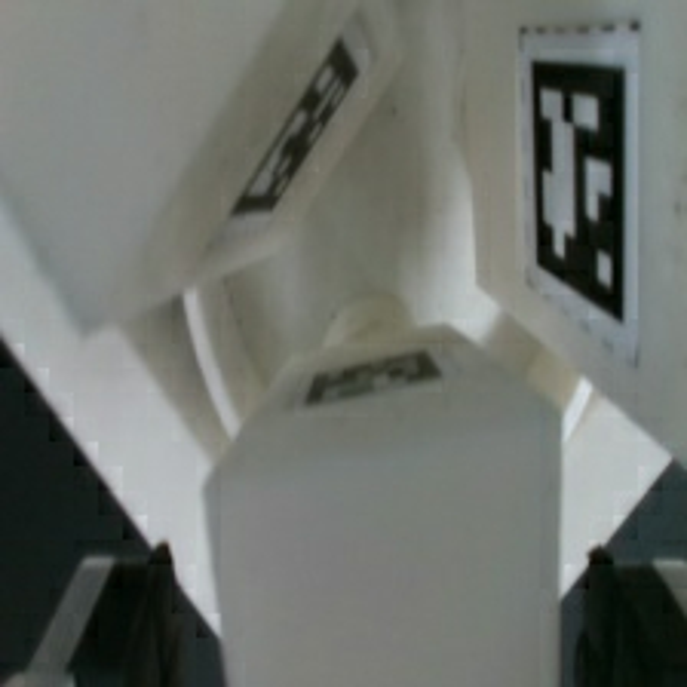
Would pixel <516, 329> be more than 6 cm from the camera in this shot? Yep.
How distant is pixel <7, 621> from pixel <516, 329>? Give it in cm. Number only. 16.8
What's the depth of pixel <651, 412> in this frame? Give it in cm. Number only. 6.6
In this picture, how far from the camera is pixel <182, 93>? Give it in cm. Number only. 4.4
